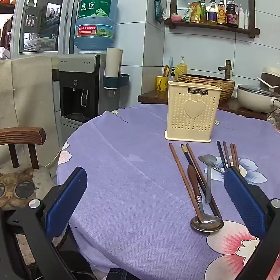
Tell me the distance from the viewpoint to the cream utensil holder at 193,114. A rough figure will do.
approximately 44 cm
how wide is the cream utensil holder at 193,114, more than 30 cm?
nope
